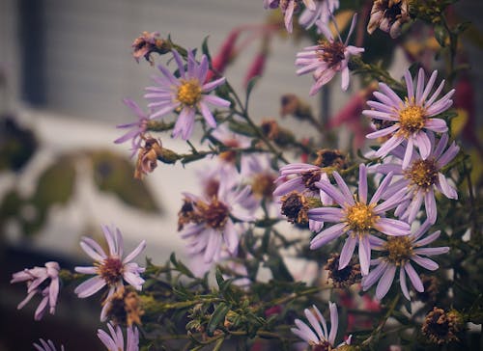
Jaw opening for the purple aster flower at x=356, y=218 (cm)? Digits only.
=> 3.0
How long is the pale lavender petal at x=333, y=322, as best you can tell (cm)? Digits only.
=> 1.2
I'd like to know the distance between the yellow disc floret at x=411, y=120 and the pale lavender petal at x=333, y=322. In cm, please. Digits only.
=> 6.4
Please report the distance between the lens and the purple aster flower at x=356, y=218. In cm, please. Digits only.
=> 31.2
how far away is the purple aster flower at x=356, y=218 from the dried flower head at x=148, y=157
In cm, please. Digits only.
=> 6.7
